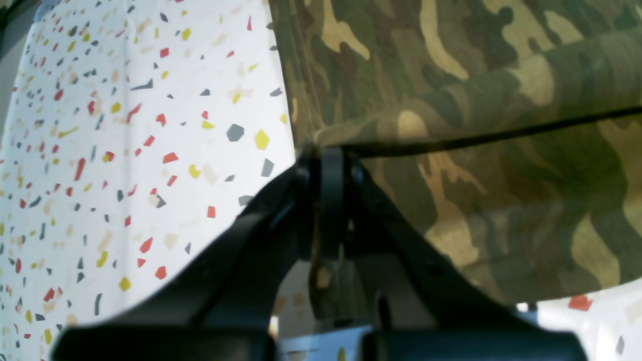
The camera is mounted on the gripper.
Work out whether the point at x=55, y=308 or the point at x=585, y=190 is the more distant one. point at x=55, y=308
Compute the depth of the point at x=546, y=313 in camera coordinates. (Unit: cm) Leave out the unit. 10.8
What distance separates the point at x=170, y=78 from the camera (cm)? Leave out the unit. 20.4
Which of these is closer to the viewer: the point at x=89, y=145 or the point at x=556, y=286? point at x=556, y=286
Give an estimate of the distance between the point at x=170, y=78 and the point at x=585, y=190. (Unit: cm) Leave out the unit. 25.9
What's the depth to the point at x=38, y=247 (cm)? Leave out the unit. 21.0
